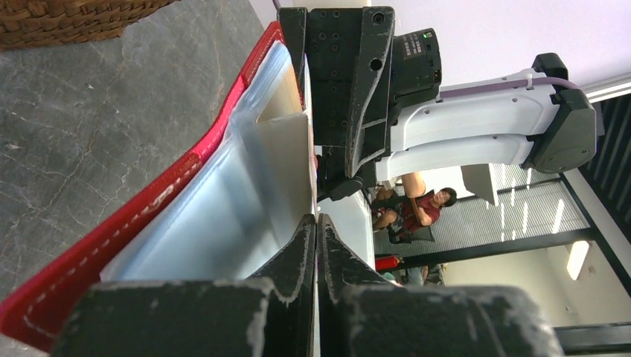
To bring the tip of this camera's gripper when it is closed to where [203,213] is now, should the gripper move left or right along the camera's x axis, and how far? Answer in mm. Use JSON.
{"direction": "left", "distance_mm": 37}

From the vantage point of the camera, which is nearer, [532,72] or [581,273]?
[532,72]

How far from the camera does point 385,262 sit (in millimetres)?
4162

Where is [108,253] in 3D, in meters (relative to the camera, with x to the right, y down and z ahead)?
(-0.053, 0.018, 0.080)

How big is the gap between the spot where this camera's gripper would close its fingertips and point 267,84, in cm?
6.5

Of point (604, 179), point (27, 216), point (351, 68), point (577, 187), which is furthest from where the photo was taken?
point (577, 187)

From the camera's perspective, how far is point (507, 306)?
1.25 inches

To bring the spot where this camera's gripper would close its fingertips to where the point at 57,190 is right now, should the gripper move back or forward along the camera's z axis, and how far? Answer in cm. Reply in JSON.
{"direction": "forward", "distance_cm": 4.7}

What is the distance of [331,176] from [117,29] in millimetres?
279

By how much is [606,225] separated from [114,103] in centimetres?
459.7

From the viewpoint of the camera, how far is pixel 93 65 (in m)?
0.24

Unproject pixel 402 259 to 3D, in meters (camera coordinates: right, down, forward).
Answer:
(1.075, 1.044, 4.204)

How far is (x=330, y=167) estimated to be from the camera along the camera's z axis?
17.02 inches

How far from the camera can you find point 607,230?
11.186 feet

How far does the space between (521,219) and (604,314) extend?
1.25 metres

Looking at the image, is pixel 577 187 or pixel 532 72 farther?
pixel 577 187

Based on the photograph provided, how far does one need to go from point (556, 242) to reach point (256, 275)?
4784 millimetres

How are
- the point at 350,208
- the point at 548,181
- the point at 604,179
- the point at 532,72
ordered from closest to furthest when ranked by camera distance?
1. the point at 532,72
2. the point at 350,208
3. the point at 604,179
4. the point at 548,181

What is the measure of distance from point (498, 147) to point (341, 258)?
378mm

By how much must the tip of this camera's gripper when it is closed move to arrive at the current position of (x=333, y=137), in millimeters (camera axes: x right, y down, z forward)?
(12, -52, 111)

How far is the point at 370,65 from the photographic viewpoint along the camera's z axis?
0.22 m

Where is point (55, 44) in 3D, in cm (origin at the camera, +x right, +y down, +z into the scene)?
(-17.4, -8.9, 20.9)

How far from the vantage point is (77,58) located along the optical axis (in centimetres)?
22.9

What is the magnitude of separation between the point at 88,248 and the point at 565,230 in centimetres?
492.1

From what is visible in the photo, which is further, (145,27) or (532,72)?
(532,72)

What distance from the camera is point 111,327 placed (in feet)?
0.10

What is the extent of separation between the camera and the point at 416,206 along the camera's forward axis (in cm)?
363.7
